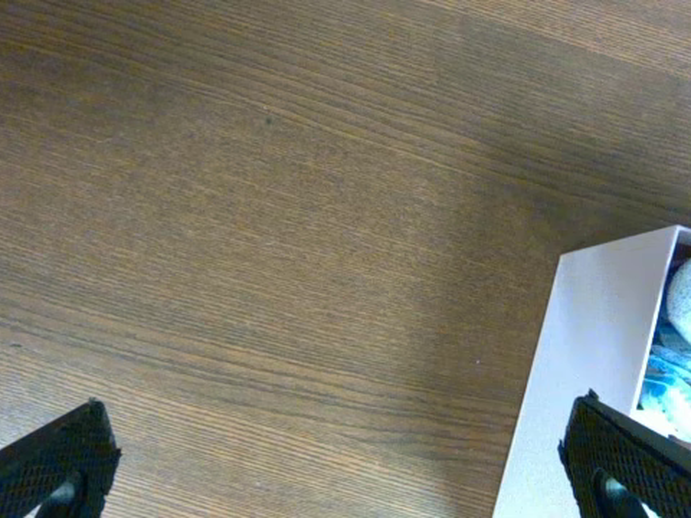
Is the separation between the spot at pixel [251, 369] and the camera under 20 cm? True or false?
False.
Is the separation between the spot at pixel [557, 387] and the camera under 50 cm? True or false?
True.
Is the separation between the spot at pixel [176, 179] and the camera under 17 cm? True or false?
False.
